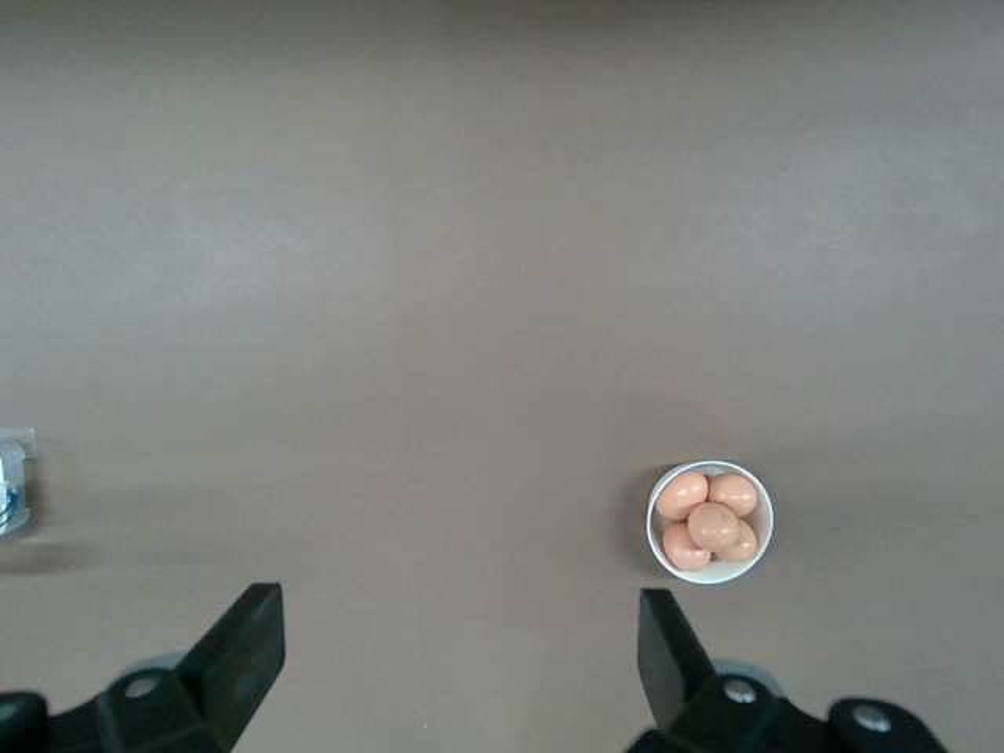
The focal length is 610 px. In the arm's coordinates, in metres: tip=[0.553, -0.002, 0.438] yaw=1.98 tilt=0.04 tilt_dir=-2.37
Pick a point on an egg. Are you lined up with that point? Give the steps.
Egg: at (684, 493)
Where the gripper would land: (497, 406)
Error right in the image ≈ 0.174 m
Error up in the image ≈ -0.079 m
Image right, in the arm's axes = (cos(yaw), sin(yaw)) = (cos(1.98), sin(1.98)) = (-0.398, 0.917)
Image up, in the arm's axes = (-sin(yaw), cos(yaw)) = (-0.917, -0.398)
Move = error right × image right + error up × image up = 0.174 × (-0.398, 0.917) + (-0.079) × (-0.917, -0.398) = (0.003, 0.191) m
Goal = tip + move = (0.553, -0.002) + (0.003, 0.191) = (0.556, 0.189) m
Length of the move = √(0.003² + 0.191²) = 0.191 m
Lined up (within 0.02 m)? 0.191 ≥ 0.02, so no
